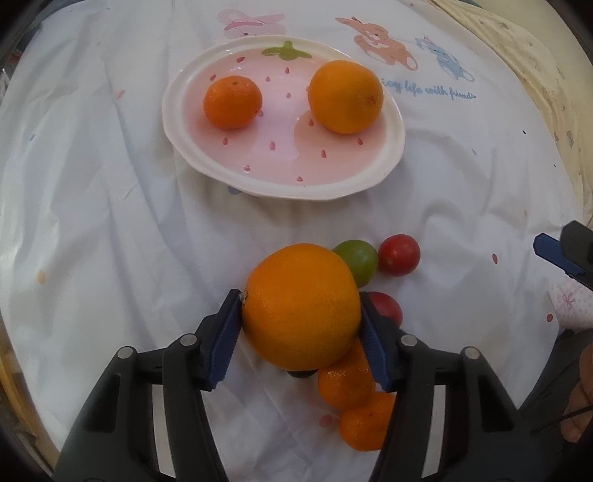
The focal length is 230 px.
Based on this photo, what's the distance between the red round fruit near <399, 254> and the small mandarin near <232, 102>?
roughly 15.4 cm

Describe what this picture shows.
A black two-fingered gripper holds a large orange fruit over a white printed cloth, with smaller orange, red and green round fruits nearby and a pink strawberry-patterned plate holding two more orange fruits.

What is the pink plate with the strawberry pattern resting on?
A white printed cloth

